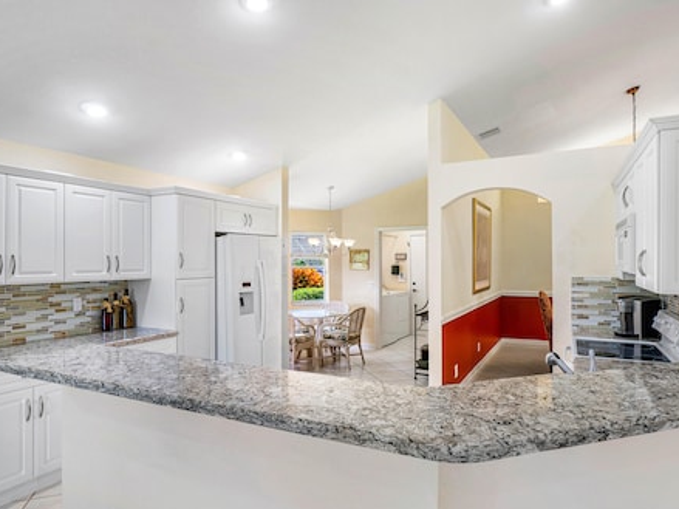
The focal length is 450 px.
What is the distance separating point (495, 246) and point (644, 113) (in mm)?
2786

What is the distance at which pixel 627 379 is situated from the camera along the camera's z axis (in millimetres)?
1245

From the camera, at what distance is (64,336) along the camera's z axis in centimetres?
360

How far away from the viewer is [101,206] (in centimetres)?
364

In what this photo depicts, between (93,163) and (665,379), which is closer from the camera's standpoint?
(665,379)

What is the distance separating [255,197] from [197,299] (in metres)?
1.57

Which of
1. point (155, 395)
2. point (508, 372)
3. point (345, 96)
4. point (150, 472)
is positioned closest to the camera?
point (155, 395)

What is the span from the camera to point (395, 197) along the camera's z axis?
26.3ft

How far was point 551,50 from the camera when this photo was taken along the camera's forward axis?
3.58 meters

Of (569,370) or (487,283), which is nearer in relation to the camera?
(569,370)

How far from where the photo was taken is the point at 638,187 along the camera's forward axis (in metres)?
2.69

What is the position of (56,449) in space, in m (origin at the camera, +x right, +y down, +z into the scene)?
(-1.87, 1.29, 2.94)

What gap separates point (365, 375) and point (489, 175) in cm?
308

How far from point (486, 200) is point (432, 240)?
9.05ft

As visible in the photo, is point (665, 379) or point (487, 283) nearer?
point (665, 379)

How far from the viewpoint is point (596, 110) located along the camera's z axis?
5289mm

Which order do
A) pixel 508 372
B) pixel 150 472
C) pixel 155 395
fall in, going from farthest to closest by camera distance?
1. pixel 508 372
2. pixel 150 472
3. pixel 155 395

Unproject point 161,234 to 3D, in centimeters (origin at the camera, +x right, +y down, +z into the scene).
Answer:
(-157, -17, 403)

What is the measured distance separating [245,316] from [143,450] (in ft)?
9.80

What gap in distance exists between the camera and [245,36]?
2696mm

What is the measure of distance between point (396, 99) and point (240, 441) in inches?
133

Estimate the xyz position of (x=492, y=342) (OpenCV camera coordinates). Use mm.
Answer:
(2494, 1446, 7164)

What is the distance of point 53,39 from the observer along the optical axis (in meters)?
2.43
